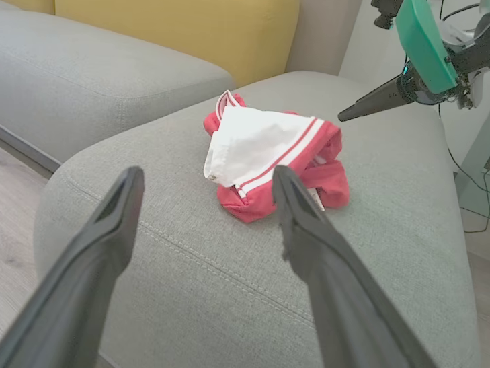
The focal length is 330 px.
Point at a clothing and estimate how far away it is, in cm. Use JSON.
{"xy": [261, 138], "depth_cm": 39.7}
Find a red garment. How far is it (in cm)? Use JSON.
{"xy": [243, 198], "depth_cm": 37.1}
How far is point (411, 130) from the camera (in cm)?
78.2
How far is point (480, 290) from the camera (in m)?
0.83
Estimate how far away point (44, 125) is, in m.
0.86
